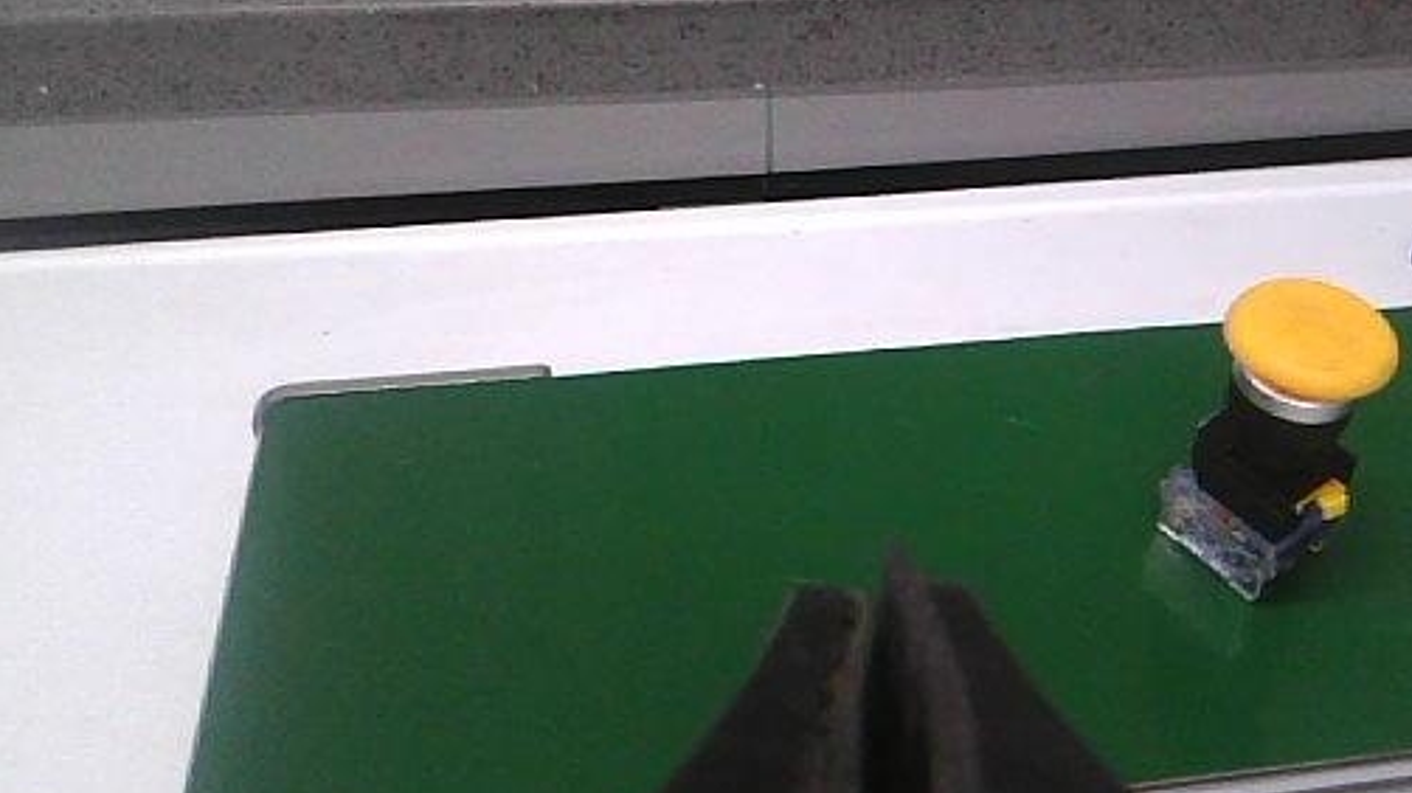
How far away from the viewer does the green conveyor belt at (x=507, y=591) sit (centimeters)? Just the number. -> 33.8
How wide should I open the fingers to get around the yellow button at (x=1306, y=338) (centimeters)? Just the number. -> 3.6
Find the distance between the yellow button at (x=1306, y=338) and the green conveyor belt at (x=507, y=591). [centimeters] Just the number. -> 19.8
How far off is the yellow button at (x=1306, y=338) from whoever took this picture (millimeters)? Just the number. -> 305
